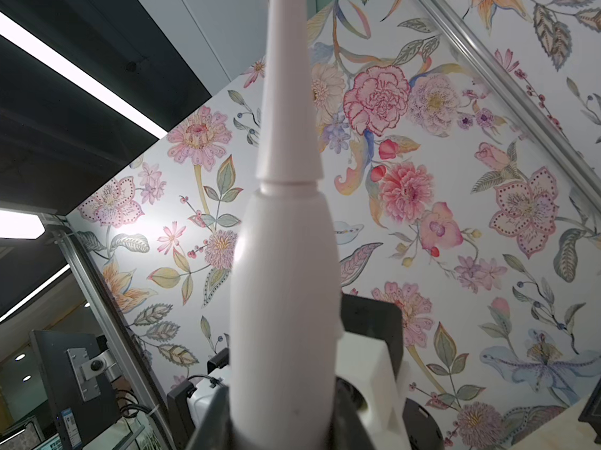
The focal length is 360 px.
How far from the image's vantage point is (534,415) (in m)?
0.773

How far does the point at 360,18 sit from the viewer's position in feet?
2.801

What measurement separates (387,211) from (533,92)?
0.369 meters

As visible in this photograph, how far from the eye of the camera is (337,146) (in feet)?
2.761

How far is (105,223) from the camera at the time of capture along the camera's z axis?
0.881 meters

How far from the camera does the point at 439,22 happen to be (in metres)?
0.823

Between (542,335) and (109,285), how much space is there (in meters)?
0.986

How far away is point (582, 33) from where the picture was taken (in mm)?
585

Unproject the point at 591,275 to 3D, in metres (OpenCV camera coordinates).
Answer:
(0.594, 0.093, 0.776)

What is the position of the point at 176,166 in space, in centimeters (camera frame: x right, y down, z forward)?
(-31.4, -13.8, 86.7)

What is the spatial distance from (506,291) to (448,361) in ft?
0.603

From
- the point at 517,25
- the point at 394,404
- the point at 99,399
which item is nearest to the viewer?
the point at 394,404

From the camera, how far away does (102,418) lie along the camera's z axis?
77.0 centimetres

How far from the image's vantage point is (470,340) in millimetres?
795

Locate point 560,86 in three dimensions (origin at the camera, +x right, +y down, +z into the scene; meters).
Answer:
(0.484, -0.244, 0.688)

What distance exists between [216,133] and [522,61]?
67.0 cm

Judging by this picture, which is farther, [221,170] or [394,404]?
[221,170]

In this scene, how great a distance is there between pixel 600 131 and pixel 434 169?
11.19 inches

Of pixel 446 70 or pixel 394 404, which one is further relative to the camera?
pixel 446 70

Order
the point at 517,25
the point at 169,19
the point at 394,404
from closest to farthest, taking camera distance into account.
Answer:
the point at 394,404, the point at 517,25, the point at 169,19

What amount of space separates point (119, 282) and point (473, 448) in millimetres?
865

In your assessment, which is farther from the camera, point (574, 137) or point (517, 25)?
point (574, 137)

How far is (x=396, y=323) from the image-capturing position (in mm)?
153
